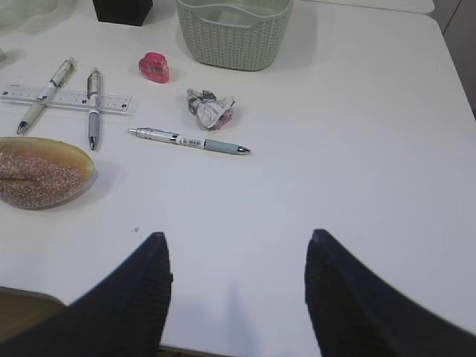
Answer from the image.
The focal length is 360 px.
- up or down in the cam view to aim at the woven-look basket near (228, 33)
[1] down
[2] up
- 2
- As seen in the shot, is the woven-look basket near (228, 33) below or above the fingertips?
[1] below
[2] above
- 2
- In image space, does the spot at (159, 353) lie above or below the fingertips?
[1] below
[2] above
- 1
